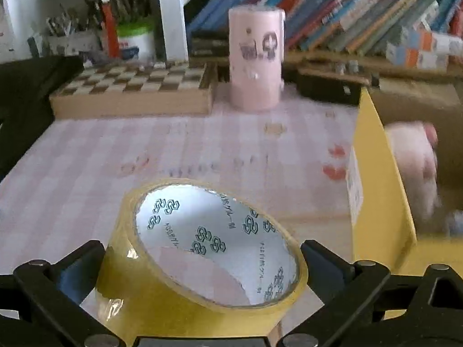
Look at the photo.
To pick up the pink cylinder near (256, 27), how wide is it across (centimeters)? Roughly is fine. It measures about 8 centimeters.
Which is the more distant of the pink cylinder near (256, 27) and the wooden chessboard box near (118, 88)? The wooden chessboard box, it's more distant.
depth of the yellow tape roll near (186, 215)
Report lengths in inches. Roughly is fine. It's 6 inches away.
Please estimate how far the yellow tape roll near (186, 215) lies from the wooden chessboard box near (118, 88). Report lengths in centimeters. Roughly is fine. It comes to 44 centimeters.
